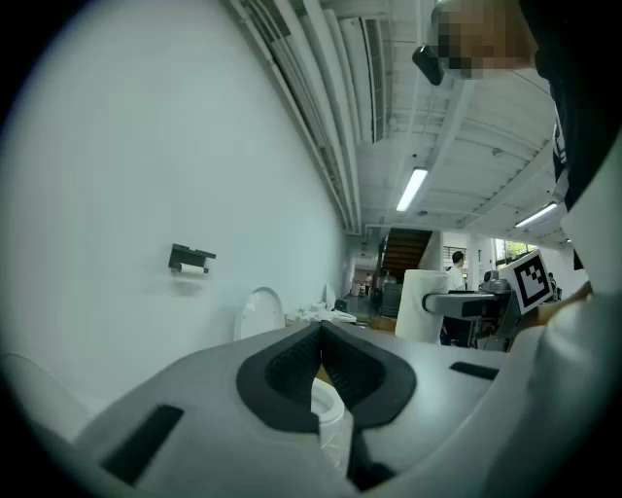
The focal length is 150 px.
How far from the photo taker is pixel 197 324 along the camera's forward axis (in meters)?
0.59

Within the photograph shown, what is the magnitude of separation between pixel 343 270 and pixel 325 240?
90.77 inches

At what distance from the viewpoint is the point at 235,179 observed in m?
0.75

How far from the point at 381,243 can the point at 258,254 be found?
446.6 cm

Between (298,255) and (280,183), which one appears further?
(298,255)

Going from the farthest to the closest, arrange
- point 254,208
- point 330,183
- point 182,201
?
point 330,183 > point 254,208 > point 182,201

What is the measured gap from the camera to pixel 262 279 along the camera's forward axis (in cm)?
108.1

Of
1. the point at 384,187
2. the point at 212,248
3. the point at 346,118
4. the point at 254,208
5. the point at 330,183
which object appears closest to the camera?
the point at 212,248

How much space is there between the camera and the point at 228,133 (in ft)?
2.06

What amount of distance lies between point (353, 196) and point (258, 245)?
2113mm

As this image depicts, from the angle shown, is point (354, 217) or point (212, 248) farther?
point (354, 217)

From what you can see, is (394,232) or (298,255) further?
(394,232)

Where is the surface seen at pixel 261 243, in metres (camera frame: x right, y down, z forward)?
(-0.387, -0.037, 1.039)

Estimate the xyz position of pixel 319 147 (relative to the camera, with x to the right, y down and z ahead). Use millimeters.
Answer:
(57, -1276, 1632)

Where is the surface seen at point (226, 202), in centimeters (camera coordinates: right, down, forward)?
(-48.4, -25.3, 72.0)

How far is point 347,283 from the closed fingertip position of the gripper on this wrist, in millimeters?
4938

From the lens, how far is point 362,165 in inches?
84.57

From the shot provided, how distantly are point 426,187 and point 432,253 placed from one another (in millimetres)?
2246

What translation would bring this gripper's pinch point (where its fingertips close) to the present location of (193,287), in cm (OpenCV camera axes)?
(-58.9, 13.4, 46.8)

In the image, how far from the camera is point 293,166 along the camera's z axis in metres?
1.33

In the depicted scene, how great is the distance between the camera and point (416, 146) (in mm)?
1508

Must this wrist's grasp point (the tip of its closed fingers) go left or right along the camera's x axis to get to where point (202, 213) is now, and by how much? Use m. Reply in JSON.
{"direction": "left", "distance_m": 0.545}

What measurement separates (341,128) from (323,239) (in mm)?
1579

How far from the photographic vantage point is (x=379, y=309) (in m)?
3.42

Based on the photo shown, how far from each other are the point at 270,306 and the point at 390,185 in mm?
2731

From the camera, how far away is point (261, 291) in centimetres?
89.7

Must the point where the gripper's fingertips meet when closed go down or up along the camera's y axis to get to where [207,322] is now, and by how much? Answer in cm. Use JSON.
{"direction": "down", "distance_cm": 34.6}
